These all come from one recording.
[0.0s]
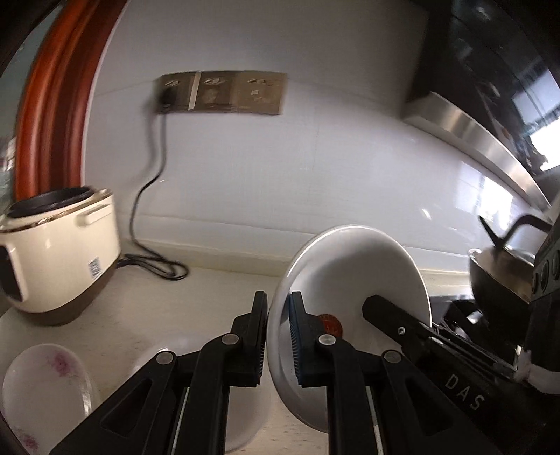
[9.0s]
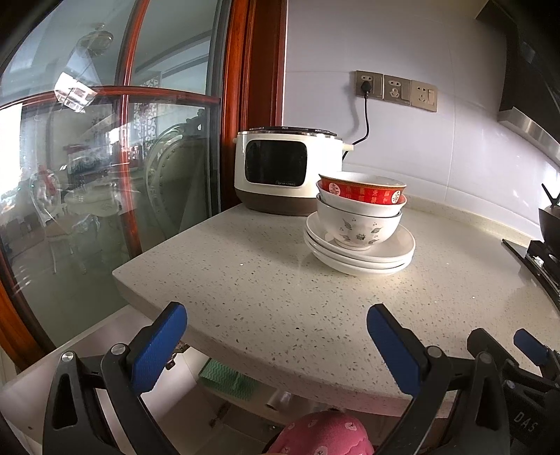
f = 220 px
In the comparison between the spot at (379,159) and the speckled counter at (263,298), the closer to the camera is the speckled counter at (263,298).
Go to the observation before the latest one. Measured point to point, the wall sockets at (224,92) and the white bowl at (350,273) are 0.37 m apart.
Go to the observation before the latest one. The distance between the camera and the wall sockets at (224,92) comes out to 0.32 m.
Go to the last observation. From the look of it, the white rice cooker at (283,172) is 0.36 m from the camera.
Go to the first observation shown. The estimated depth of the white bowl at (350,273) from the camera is 0.15 m.
